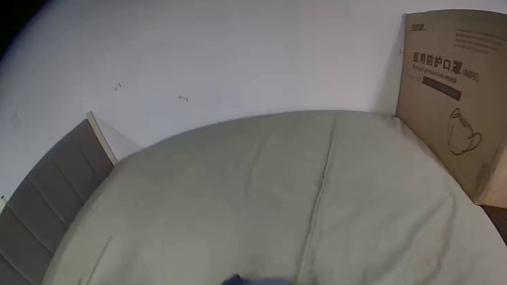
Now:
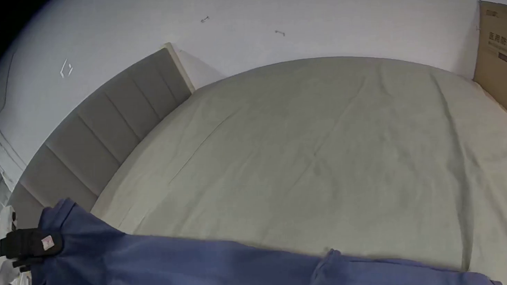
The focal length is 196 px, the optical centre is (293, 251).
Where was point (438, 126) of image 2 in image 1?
[288, 248]
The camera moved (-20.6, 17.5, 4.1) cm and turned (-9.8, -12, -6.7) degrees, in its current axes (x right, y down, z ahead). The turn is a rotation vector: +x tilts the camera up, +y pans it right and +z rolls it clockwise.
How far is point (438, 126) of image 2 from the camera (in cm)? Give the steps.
Same point in image 1: (288, 248)
Lens distortion: too large to triangulate
Depth ≈ 24.2 cm
